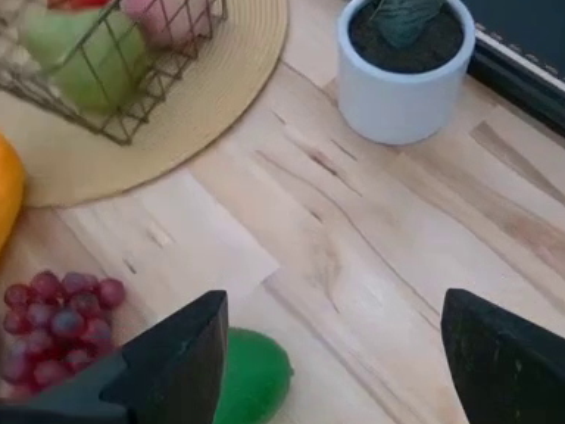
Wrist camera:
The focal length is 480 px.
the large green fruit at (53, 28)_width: 2.9 inches
